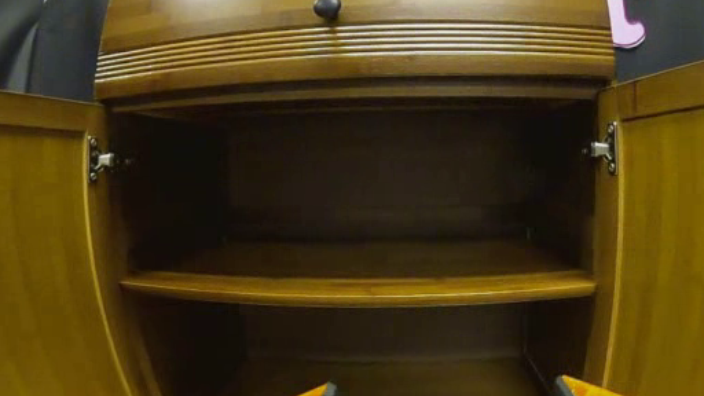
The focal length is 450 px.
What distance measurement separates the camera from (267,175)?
2.775 feet

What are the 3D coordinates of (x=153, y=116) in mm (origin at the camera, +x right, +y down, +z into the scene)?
(-287, -125, 572)

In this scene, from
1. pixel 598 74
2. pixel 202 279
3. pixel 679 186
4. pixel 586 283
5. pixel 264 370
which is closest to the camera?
pixel 679 186

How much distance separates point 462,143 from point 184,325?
60.9cm

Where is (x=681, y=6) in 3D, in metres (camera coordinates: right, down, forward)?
(0.904, -0.628, 0.876)

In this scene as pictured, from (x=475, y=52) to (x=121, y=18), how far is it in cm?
40.7

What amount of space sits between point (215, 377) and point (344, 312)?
0.297 m

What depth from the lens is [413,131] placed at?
0.806 m

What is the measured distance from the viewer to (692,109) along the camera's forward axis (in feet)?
0.821

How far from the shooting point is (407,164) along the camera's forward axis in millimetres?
809

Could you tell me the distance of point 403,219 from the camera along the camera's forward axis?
2.668ft

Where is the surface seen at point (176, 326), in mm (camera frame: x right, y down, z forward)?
(-280, 223, 624)

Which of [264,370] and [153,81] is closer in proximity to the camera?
[153,81]

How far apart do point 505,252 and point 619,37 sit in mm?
777

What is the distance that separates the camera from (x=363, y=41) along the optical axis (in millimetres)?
400

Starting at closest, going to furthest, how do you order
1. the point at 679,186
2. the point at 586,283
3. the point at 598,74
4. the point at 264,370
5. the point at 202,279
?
the point at 679,186, the point at 598,74, the point at 586,283, the point at 202,279, the point at 264,370

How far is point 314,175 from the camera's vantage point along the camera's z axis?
832mm

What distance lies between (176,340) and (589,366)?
578 mm

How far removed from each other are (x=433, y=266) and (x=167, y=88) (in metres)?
0.404

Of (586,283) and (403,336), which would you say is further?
(403,336)

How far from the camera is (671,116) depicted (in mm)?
279

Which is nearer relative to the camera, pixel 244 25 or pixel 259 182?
pixel 244 25

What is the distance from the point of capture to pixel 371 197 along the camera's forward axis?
2.688 feet
